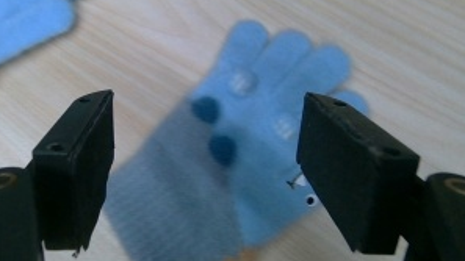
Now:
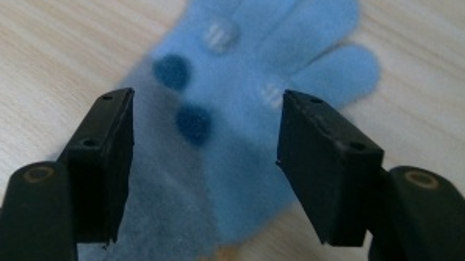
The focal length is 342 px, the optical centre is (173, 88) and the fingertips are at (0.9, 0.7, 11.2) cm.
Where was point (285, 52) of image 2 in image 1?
[293, 96]
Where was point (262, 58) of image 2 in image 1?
[275, 100]
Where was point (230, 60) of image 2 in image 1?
[251, 101]
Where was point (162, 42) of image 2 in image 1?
[197, 87]
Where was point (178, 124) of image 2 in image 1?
[210, 149]
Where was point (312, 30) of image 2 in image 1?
[313, 79]
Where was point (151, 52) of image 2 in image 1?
[188, 94]
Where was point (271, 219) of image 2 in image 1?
[284, 228]
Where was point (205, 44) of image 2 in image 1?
[231, 89]
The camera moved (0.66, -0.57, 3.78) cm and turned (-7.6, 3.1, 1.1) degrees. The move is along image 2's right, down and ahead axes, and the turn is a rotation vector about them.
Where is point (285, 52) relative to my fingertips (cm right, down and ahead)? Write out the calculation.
Match in image 1: (293, 96)
Lens distortion: small
Corrected for the turn = (293, 96) rotated by (7.6, -3.1, -1.1) degrees = (273, 49)
Disparity in x = 273 - 285 = -12 px
Pixels from centre = 273 - 173 = 100 px
Depth = (focal length * move right - pixels from centre * move ahead) / disparity = (342 * 0.66 - 100 * 3.78) / (-12) = (225.72 - 378) / (-12) = -152.28 / (-12) = 12.7 cm
Right of the camera = (x - centre x) * depth / focal length = (285 - 173) * 12.7 / 342 = 4.2 cm
Down from the camera = (y - centre y) * depth / focal length = (52 - 88) * 12.7 / 342 = -1.3 cm
From the fingertips = (right, down, depth) - fingertips = (4.2, -1.3, 12.7) - (0.9, 0.7, 11.2) = (3.3, -2.0, 1.5) cm
Would the fingertips close on that exact spot? no
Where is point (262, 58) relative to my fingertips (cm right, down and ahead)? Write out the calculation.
Match in image 1: (275, 100)
Lens distortion: small
Corrected for the turn = (275, 100) rotated by (7.6, -3.1, -1.1) degrees = (255, 53)
Disparity in x = 255 - 262 = -7 px, too small to triangulate
Estimated depth: about 11.9 cm
Right of the camera = (x - centre x) * depth / focal length = (262 - 173) * 11.9 / 342 = 3.1 cm
Down from the camera = (y - centre y) * depth / focal length = (58 - 88) * 11.9 / 342 = -1.0 cm
From the fingertips = (right, down, depth) - fingertips = (3.1, -1.0, 11.9) - (0.9, 0.7, 11.2) = (2.2, -1.7, 0.7) cm
Would the fingertips close on that exact spot? maybe
